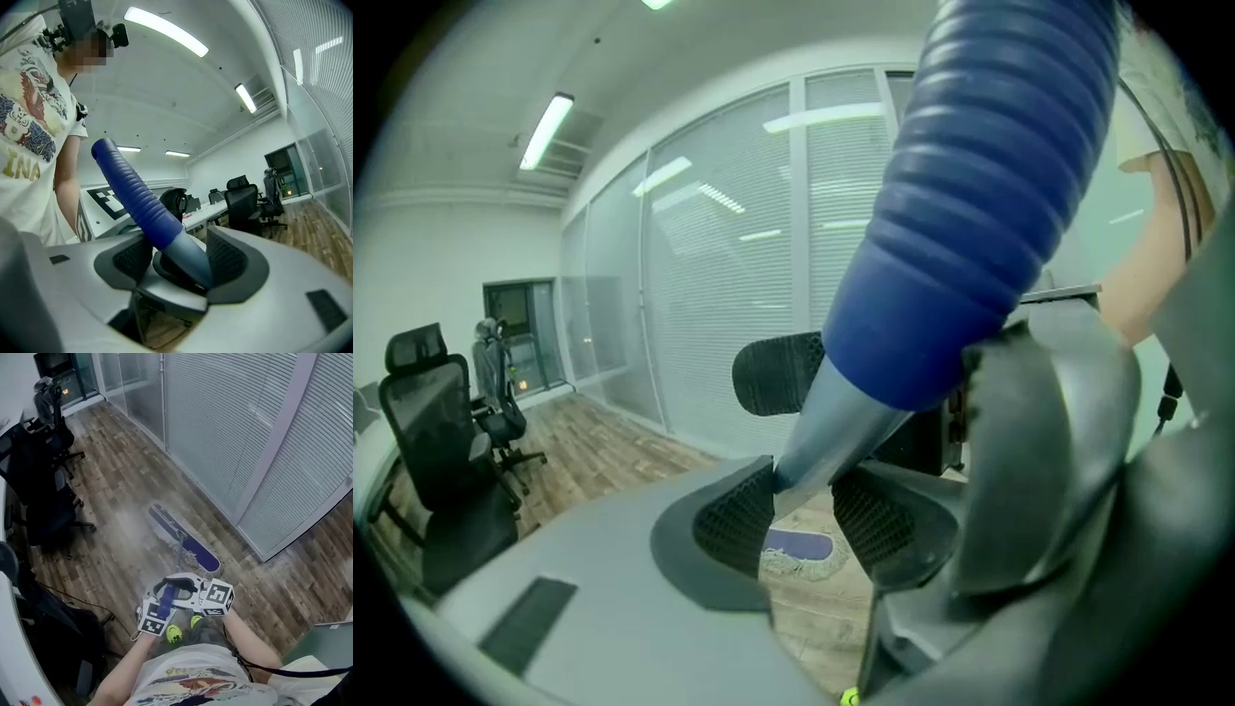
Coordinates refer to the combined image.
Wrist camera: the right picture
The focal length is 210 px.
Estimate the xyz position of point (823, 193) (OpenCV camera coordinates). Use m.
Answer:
(0.109, -0.749, 0.835)

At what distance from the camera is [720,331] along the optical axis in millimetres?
1177

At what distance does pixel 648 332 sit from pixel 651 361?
0.733ft

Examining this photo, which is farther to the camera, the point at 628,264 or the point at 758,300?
the point at 628,264

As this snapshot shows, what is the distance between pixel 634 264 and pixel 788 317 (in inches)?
54.31

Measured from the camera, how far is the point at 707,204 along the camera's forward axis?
1022 millimetres

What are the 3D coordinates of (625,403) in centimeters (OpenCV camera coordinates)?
(-188.5, 54.2, 182.1)

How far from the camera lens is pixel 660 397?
5.066 feet

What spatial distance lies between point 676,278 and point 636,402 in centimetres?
137.4

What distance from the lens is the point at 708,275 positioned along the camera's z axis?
111.8 centimetres

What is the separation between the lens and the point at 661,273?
1.236 metres

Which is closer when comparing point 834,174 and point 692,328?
point 834,174

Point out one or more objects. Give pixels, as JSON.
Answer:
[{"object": "grey shaft", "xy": [829, 427]}]

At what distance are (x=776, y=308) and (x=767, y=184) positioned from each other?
66.3 cm

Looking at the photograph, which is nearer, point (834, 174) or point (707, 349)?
point (834, 174)

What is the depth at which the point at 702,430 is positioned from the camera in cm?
145.3

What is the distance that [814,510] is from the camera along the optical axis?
39.81 inches

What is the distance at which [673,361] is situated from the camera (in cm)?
138.1
